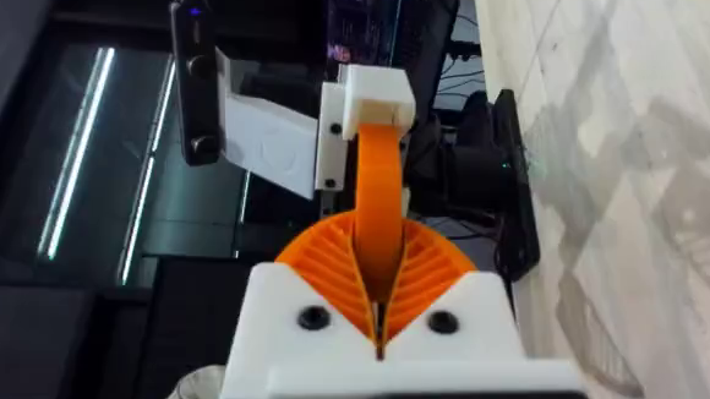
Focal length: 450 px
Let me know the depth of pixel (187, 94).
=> Roughly 33.6cm.
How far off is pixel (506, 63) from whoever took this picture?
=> Roughly 50.4cm.
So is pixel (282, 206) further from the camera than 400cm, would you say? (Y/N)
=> N.
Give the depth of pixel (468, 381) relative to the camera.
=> Roughly 10.7cm.
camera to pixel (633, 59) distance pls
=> Roughly 27.7cm.
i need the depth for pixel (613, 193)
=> Roughly 28.8cm.
